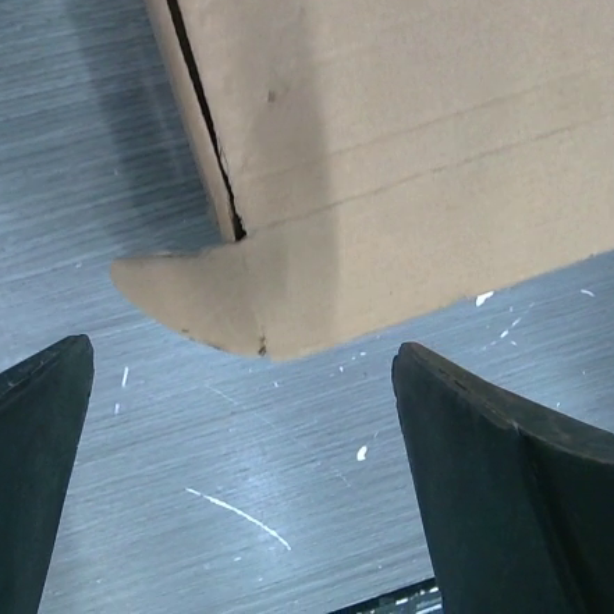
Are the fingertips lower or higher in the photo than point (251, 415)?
higher
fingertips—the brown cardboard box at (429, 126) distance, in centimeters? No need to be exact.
10
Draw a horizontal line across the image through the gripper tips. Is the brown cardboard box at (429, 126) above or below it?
above
